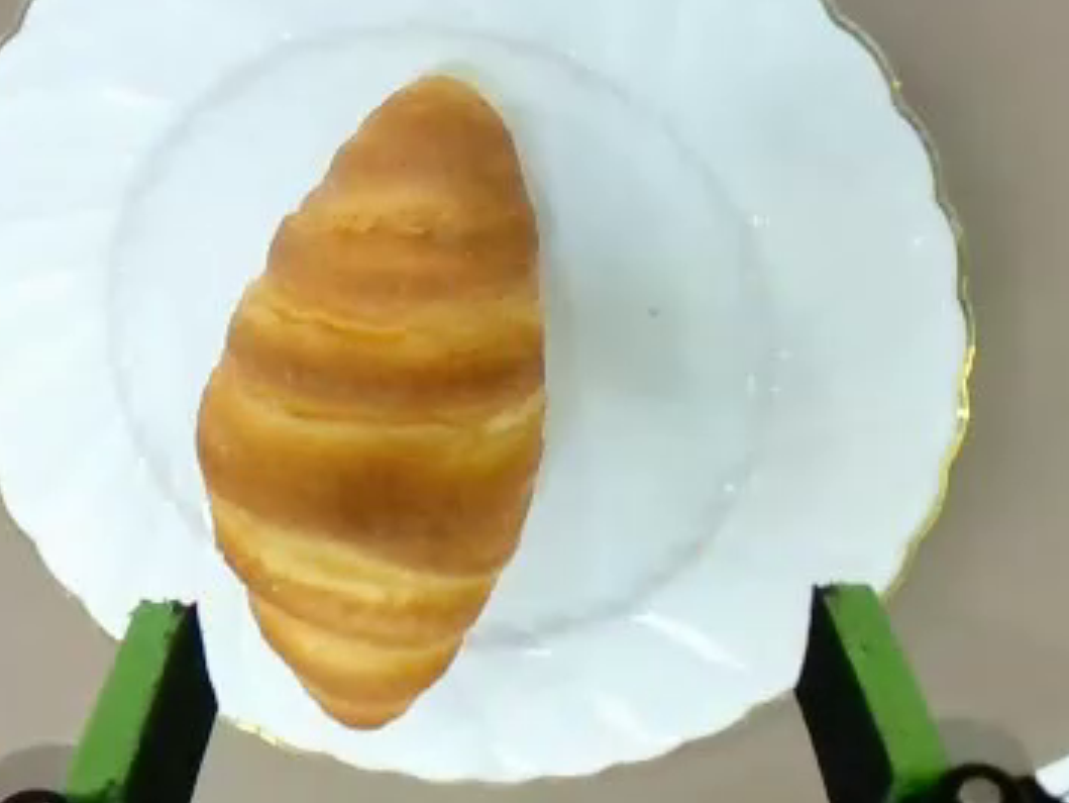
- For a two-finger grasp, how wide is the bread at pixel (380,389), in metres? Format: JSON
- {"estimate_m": 0.064}
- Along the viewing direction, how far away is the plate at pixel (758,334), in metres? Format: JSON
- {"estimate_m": 0.211}
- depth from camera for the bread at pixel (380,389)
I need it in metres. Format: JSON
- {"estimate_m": 0.192}
